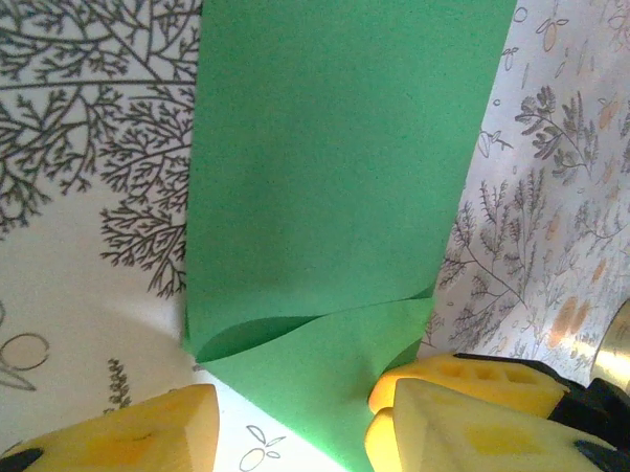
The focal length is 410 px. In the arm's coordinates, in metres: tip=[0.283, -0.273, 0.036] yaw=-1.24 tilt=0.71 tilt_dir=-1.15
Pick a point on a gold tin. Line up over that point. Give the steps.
Gold tin: at (612, 358)
Where the gripper would land: (259, 362)
Offset right in the picture: about 0.383 m
Offset up in the picture: about -0.180 m
Picture right, in the arm's axes = (cos(yaw), sin(yaw)) = (cos(-1.24), sin(-1.24)) = (0.325, -0.946)
Picture up, in the arm's axes = (-sin(yaw), cos(yaw)) = (0.946, 0.325)
Move = offset right * picture right + offset up * picture up = 0.383 * (0.325, -0.946) + (-0.180) * (0.946, 0.325) = (-0.046, -0.421) m
Target = tip + move = (0.283, -0.273) + (-0.046, -0.421) = (0.237, -0.694) m
Distance to move = sqrt((-0.046)^2 + (-0.421)^2) = 0.424 m
Lined up already (within 0.02 m)? 0.424 >= 0.02, so no
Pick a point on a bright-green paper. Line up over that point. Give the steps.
Bright-green paper: at (340, 109)
Where the gripper would land: (259, 362)
Offset right in the picture: about 0.026 m
Offset up in the picture: about 0.062 m
Picture right, in the arm's axes = (cos(yaw), sin(yaw)) = (cos(-1.24), sin(-1.24)) = (0.325, -0.946)
Picture up, in the arm's axes = (-sin(yaw), cos(yaw)) = (0.946, 0.325)
Move = offset right * picture right + offset up * picture up = 0.026 * (0.325, -0.946) + 0.062 * (0.946, 0.325) = (0.067, -0.004) m
Target = tip + move = (0.283, -0.273) + (0.067, -0.004) = (0.350, -0.277) m
Distance to move = sqrt(0.067^2 + (-0.004)^2) = 0.067 m
Lined up already (within 0.02 m)? 0.067 >= 0.02, so no
